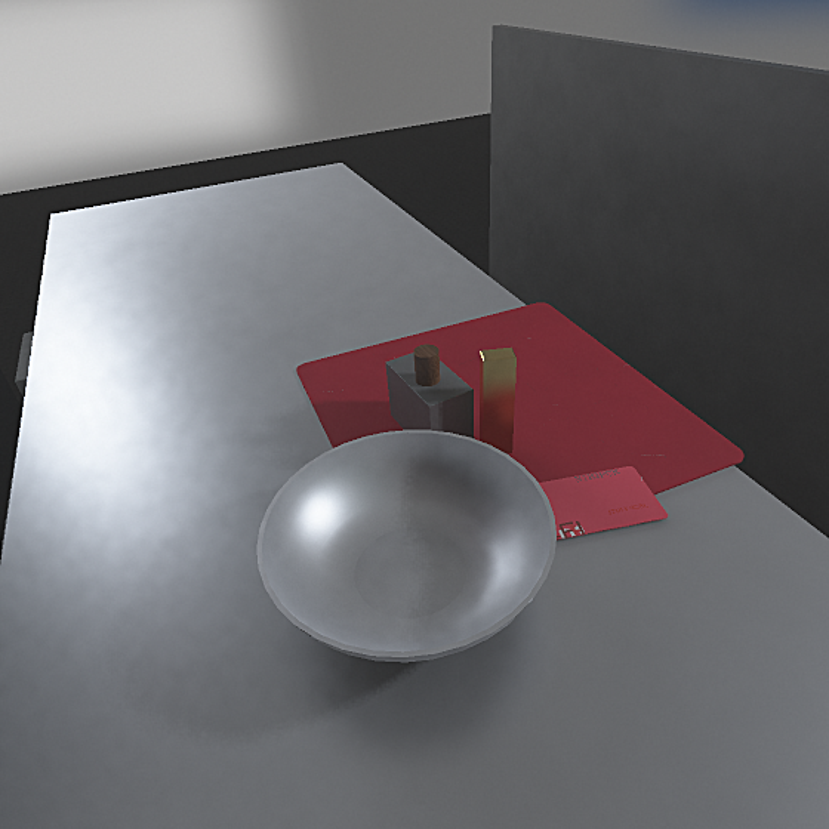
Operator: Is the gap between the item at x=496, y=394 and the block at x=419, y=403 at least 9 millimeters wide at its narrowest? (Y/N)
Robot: N
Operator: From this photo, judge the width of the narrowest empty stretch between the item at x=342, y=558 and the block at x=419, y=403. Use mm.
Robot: 20
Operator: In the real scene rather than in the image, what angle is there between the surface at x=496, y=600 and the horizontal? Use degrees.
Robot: 38
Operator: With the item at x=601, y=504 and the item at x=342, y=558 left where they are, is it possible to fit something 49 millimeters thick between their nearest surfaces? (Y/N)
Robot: N
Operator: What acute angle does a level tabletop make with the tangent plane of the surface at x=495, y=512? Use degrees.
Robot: 42
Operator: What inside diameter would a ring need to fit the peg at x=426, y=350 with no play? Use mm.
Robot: 19
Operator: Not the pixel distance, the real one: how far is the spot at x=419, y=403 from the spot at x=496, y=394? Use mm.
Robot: 58
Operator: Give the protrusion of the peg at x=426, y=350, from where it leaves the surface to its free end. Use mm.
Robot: 26
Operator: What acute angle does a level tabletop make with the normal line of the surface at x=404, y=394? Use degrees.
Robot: 1
